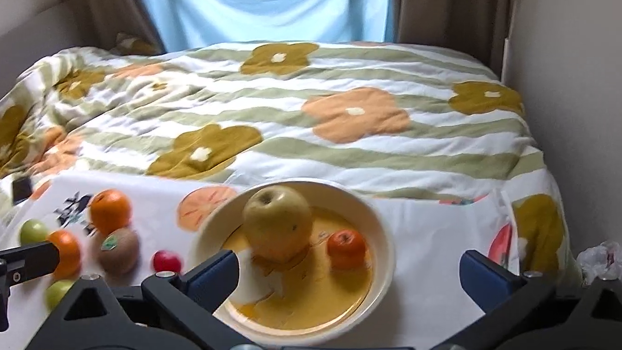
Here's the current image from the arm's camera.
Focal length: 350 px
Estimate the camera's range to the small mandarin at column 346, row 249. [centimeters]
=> I'd say 32.2 centimeters.
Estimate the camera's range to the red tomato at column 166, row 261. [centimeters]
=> I'd say 31.7 centimeters.
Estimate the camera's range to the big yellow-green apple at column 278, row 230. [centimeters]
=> I'd say 31.4 centimeters.
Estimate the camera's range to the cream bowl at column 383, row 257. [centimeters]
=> I'd say 32.0 centimeters.
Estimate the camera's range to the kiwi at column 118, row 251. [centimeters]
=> I'd say 30.9 centimeters.
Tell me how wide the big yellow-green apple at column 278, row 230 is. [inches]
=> Roughly 2.7 inches.
